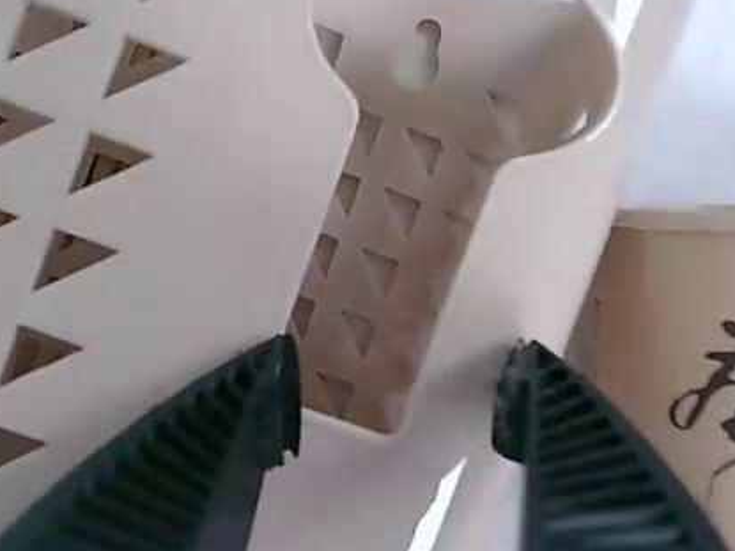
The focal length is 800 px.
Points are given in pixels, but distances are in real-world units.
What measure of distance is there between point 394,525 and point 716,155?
5.00 inches

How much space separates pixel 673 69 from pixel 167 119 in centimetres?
13.5

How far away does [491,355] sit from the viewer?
0.143 metres

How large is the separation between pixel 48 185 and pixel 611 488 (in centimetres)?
9.7

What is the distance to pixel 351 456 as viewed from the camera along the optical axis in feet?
0.467

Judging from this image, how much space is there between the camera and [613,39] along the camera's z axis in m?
0.137

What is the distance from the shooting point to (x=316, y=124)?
0.134m

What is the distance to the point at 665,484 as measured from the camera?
0.094m

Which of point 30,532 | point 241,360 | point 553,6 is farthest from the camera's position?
point 553,6

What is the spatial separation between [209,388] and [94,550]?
0.102ft

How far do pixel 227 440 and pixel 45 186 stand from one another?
0.183ft

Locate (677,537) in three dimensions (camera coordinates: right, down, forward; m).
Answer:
(0.033, 0.028, 0.087)

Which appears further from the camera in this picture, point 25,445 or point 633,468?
point 25,445

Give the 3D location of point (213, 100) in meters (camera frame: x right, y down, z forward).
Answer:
(-0.026, -0.029, 0.132)

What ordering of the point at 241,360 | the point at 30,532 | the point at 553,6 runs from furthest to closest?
the point at 553,6 → the point at 241,360 → the point at 30,532

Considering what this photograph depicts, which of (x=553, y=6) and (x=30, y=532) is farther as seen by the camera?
(x=553, y=6)

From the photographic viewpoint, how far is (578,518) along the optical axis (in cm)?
8.9

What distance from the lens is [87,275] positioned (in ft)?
0.437

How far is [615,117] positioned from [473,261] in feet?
0.115

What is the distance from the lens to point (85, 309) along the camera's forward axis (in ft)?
0.438

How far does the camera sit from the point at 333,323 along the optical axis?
0.197 metres

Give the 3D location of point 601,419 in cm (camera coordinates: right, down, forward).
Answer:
(3.0, 1.9, 10.6)

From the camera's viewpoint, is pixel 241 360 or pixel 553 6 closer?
pixel 241 360
